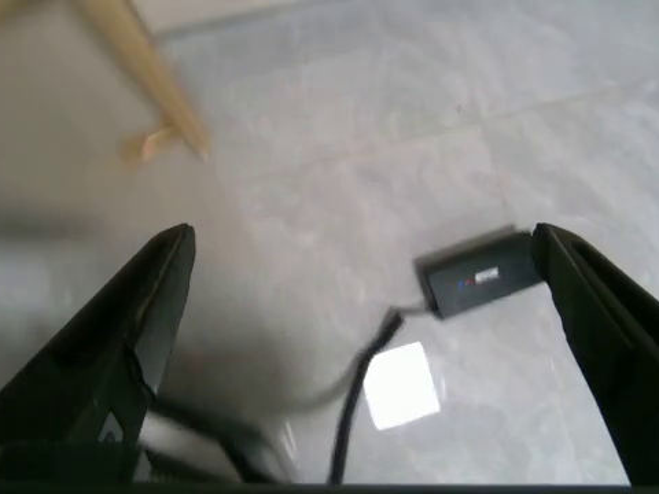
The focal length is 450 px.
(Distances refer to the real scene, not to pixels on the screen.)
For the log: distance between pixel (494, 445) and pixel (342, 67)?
It comes to 0.693 m.
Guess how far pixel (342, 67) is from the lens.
I'd say 0.779 m.
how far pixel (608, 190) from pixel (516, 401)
Somewhere around 0.404 m.
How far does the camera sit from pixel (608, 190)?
Depth: 0.785 m.
